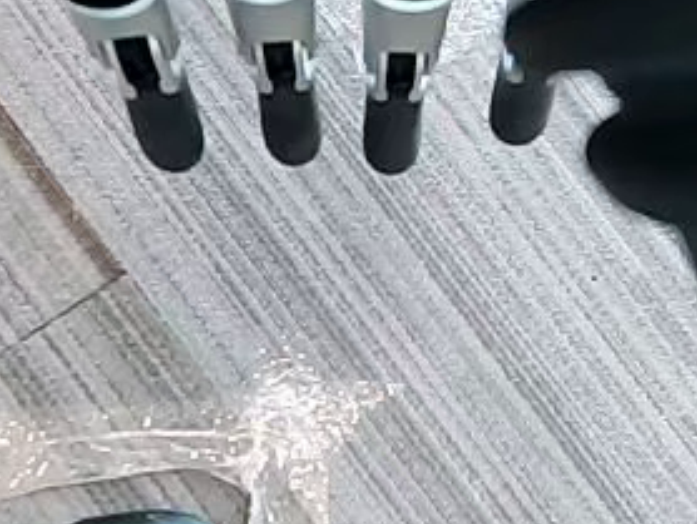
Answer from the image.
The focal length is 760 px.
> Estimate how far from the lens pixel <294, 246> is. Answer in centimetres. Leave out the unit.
60.2
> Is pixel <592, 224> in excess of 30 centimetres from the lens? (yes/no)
yes
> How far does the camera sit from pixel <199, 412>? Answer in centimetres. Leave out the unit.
57.2
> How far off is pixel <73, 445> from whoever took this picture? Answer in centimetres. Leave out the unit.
56.0
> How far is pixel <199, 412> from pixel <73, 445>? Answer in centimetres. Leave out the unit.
9.1
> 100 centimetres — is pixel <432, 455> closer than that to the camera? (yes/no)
yes
